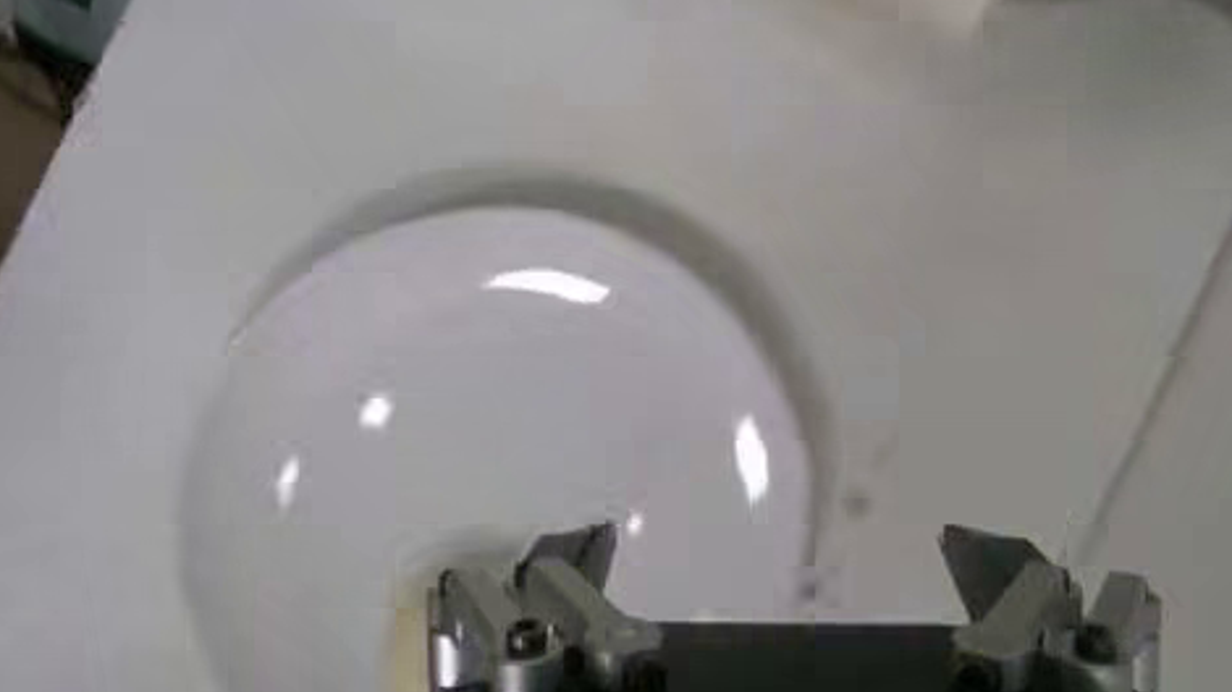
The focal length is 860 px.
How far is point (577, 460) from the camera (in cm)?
46.4
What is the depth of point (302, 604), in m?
0.438
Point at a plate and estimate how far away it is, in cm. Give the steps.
Position in the image: (501, 384)
Edge pixels: (203, 639), (745, 330)
Span in pixels = √((745 − 203)² + (639 − 330)²) = 624 px
Physical span ≈ 31.0 cm
Distance from the camera = focal length × physical span ÷ span in pixels = 860 × 31.0 ÷ 624 = 42.7 cm
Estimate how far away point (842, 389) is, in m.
0.495
